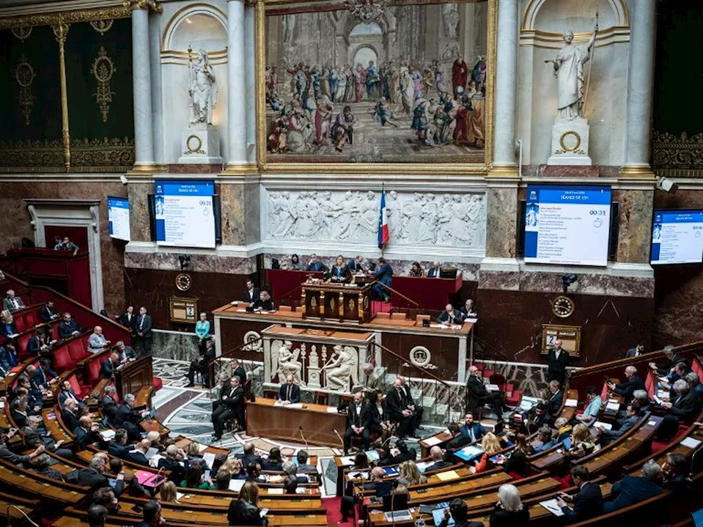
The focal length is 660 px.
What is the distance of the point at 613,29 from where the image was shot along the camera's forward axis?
15.0 meters

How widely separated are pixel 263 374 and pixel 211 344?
61.3 inches

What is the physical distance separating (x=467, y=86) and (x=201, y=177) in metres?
7.35

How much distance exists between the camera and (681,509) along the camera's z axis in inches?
277

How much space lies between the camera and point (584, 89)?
1521 centimetres

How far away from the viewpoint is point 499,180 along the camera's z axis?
1532cm

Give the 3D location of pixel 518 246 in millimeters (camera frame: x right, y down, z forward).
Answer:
(3920, -395, 15383)

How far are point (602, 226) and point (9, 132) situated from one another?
58.7 ft

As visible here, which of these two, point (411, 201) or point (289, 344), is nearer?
point (289, 344)

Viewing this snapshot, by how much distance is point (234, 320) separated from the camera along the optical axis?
52.2 feet

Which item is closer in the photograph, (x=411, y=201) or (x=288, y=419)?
(x=288, y=419)

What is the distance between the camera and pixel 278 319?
50.7 ft

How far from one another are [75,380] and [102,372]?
0.55 m

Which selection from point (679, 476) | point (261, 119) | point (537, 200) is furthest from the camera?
point (261, 119)

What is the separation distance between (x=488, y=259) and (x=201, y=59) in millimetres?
9369

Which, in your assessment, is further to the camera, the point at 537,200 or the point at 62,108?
the point at 62,108

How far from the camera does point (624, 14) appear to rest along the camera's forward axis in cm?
1482

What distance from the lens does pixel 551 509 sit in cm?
712

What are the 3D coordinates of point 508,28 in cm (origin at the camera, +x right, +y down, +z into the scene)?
(365, -545, 1526)

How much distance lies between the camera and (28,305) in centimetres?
1757

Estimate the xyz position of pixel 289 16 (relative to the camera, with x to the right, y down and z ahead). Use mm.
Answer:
(-1633, -6564, 17573)

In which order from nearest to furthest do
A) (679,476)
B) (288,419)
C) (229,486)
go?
1. (679,476)
2. (229,486)
3. (288,419)

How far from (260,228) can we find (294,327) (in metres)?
4.45
